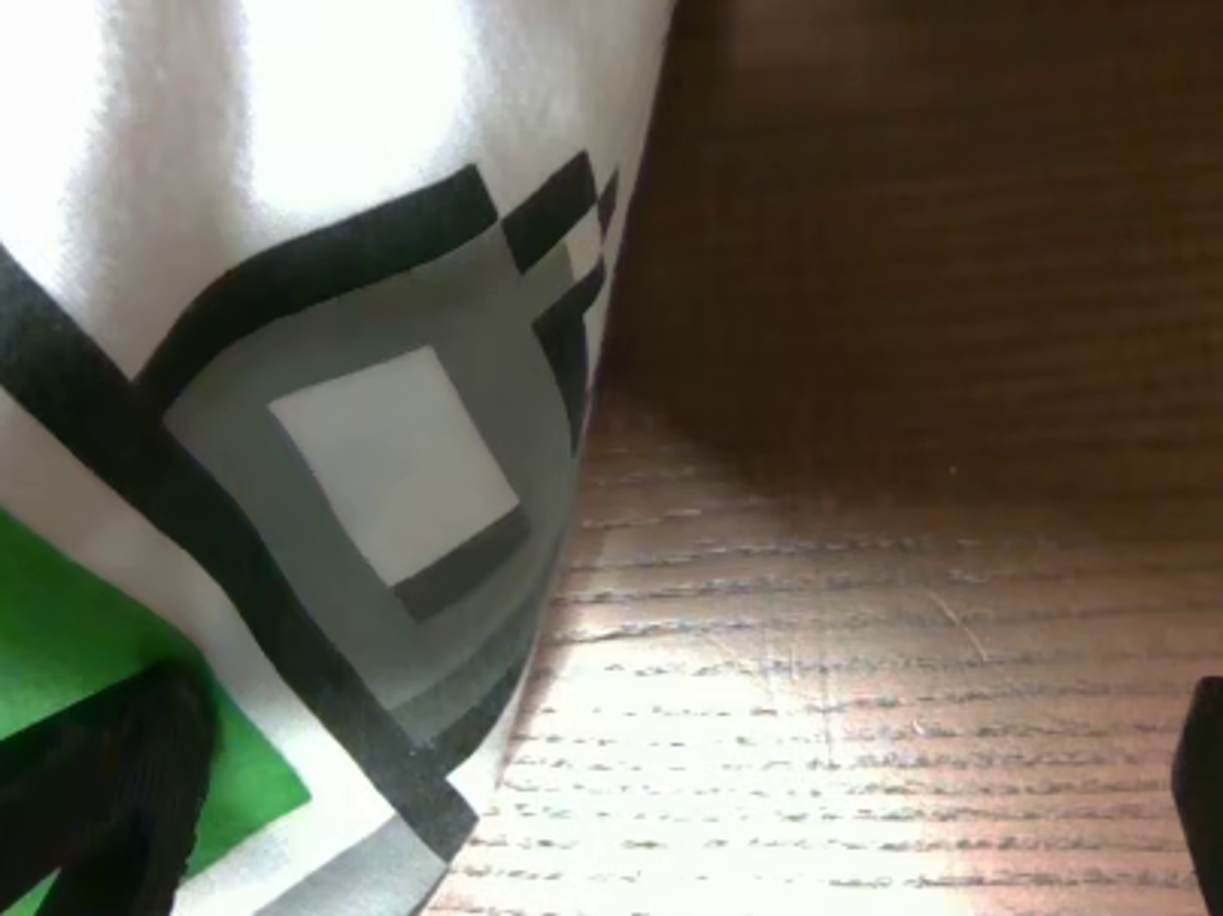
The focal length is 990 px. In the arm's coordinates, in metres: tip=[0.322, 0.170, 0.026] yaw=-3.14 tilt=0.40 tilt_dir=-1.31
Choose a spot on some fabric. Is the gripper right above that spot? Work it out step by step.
Fabric: pixel (192, 110)
Spot straight below the gripper: (721, 641)
Gap right in the picture: about -0.037 m
Gap up in the picture: about 0.056 m
Picture right, in the arm's axes = (cos(yaw), sin(yaw)) = (cos(-3.14), sin(-3.14)) = (-1.000, -0.002)
Picture up, in the arm's axes = (-sin(yaw), cos(yaw)) = (0.002, -1.000)
Move = gap right * picture right + gap up * picture up = -0.037 * (-1.000, -0.002) + 0.056 * (0.002, -1.000) = (0.037, -0.056) m
Goal = tip + move = (0.322, 0.170) + (0.037, -0.056) = (0.359, 0.114) m
Length of the move = sqrt(0.037^2 + (-0.056)^2) = 0.067 m
Lined up (within 0.02 m)? 0.067 >= 0.02, so no
